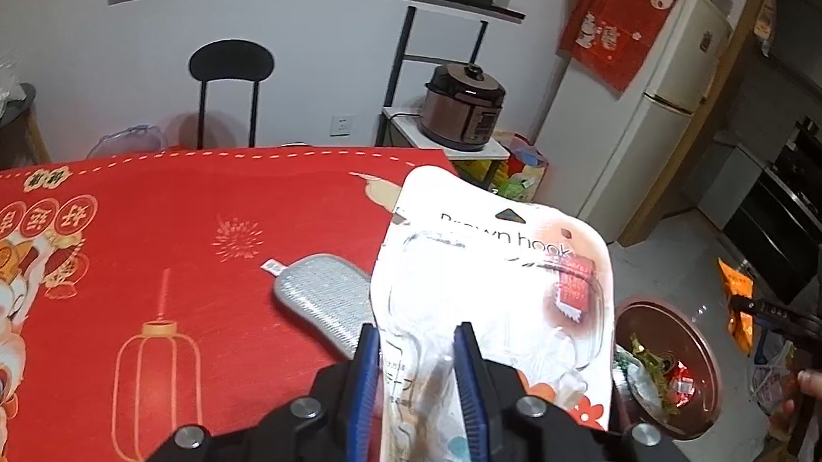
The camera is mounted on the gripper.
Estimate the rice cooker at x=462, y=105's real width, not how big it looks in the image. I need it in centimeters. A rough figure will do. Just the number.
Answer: 26
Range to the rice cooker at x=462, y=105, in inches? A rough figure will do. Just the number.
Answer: 47
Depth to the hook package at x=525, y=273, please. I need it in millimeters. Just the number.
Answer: 151
